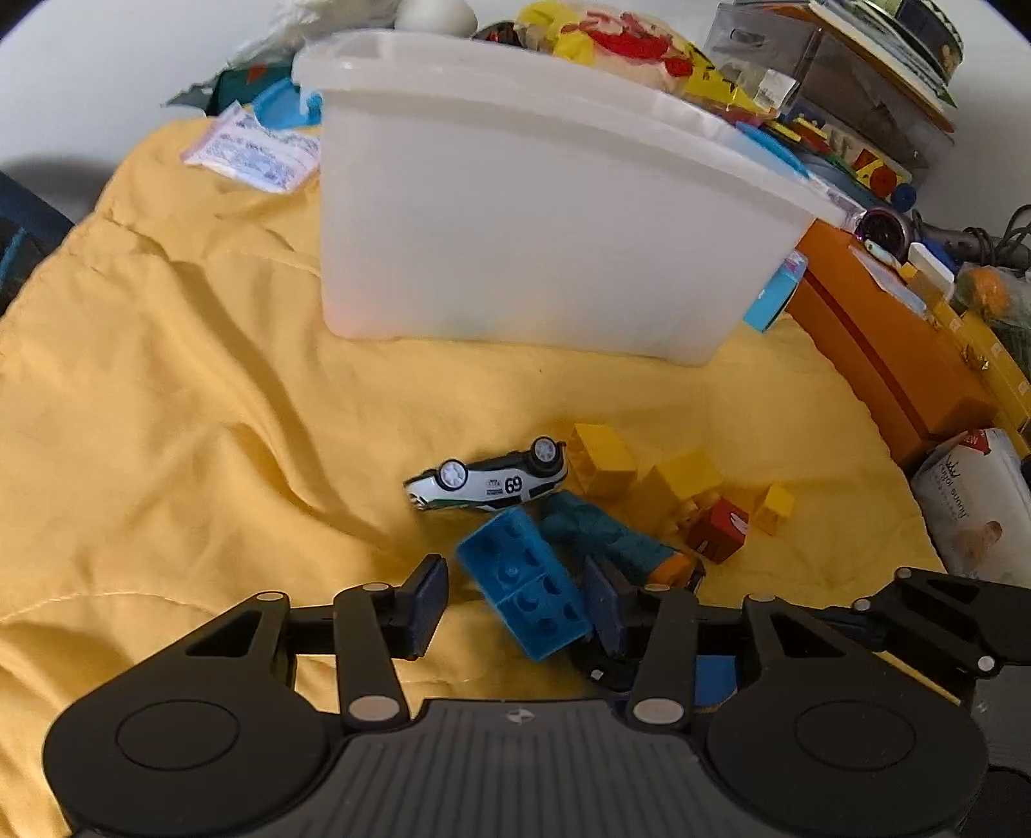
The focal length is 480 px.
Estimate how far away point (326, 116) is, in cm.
13.4
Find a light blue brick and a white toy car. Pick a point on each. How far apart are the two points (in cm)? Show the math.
Light blue brick: at (526, 590), depth ≈ 14.8 cm
White toy car: at (490, 479), depth ≈ 17.2 cm
Offset in the image plane ≈ 3.6 cm
Depth offset = 17.2 − 14.8 = 2.4 cm
Straight-line distance = √(offset in the image plane² + depth offset²) = √(3.6² + 2.4²) = 4.3 cm
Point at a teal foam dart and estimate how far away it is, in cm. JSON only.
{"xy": [611, 538], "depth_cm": 16.7}
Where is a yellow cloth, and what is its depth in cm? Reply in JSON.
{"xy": [160, 418], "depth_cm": 16.0}
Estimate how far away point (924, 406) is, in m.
0.272
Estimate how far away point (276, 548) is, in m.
0.151
